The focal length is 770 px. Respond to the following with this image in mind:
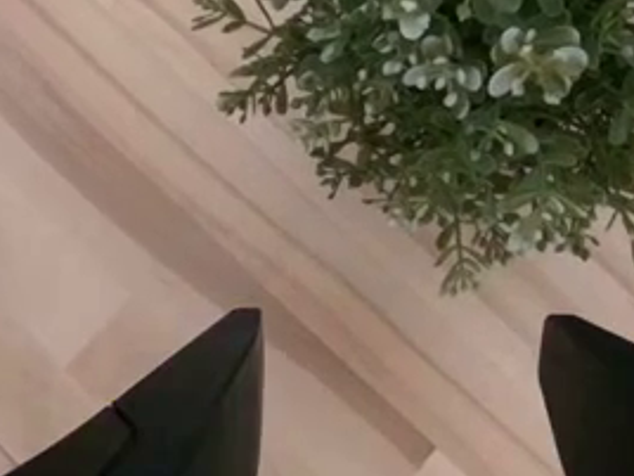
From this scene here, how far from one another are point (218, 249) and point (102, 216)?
0.06m

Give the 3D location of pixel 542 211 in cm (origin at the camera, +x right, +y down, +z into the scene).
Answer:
(5.7, -0.7, 19.4)

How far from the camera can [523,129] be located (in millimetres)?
194

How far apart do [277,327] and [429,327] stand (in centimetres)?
7.1

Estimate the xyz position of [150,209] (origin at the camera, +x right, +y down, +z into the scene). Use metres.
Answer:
(-0.080, -0.014, 0.370)

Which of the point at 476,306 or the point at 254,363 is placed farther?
the point at 476,306

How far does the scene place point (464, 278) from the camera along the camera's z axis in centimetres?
24.2

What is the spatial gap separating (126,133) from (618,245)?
0.786ft

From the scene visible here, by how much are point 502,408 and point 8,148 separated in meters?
0.27

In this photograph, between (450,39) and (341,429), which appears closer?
(450,39)

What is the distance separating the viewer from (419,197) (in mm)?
216

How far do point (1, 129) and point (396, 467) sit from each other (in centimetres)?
24.9

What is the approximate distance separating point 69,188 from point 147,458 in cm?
32.7

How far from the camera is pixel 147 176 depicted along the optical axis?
37.1 centimetres

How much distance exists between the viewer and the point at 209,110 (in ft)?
1.22

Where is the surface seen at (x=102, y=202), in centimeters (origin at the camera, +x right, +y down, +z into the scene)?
(-10.3, -1.7, 37.1)

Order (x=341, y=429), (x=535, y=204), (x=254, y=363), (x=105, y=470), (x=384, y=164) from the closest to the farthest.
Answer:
(x=105, y=470)
(x=254, y=363)
(x=535, y=204)
(x=384, y=164)
(x=341, y=429)

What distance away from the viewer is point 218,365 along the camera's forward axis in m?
0.09

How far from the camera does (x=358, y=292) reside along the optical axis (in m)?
0.36

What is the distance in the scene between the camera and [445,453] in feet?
1.17

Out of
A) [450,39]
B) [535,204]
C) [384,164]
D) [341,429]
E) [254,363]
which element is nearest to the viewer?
[254,363]

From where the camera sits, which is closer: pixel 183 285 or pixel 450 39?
pixel 450 39

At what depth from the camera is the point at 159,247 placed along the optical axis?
36.8 cm
